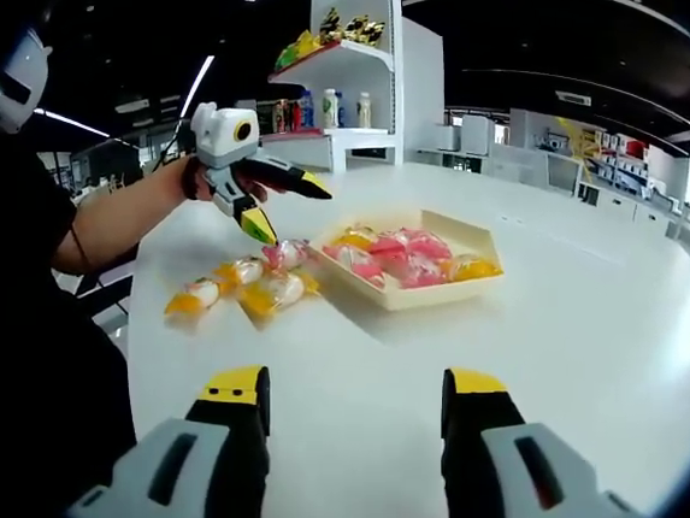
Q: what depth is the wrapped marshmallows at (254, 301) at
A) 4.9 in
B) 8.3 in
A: B
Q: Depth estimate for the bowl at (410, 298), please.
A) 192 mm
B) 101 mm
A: A
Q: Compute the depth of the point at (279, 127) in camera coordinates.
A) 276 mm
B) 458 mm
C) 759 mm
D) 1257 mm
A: D
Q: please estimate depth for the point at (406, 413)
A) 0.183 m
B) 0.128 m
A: B
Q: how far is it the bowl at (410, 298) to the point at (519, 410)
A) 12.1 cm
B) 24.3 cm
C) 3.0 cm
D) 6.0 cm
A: A
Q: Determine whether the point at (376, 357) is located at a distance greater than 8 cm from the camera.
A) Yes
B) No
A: A
